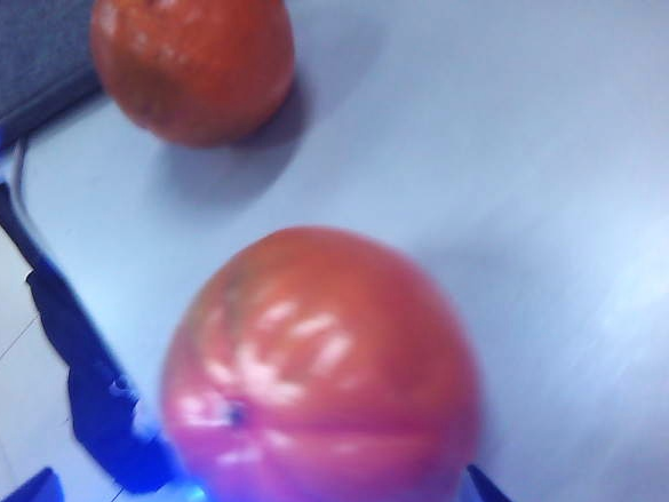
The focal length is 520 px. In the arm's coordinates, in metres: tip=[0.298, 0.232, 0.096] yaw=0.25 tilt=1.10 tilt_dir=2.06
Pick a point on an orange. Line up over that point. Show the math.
Orange: at (320, 383)
Where the gripper would land: (279, 480)
Error right in the picture ≈ 0.011 m
Error up in the picture ≈ 0.017 m
Picture right, in the arm's axes = (cos(yaw), sin(yaw)) = (cos(0.25), sin(0.25)) = (0.969, 0.247)
Picture up, in the arm's axes = (-sin(yaw), cos(yaw)) = (-0.247, 0.969)
Move = error right · picture right + error up · picture up = 0.011 · (0.969, 0.247) + 0.017 · (-0.247, 0.969) = (0.006, 0.019) m
Target = tip + move = (0.298, 0.232) + (0.006, 0.019) = (0.304, 0.251) m
Length of the move = √(0.006² + 0.019²) = 0.01992 m
Already lined up (within 0.02 m)? 0.01992 < 0.02, so yes
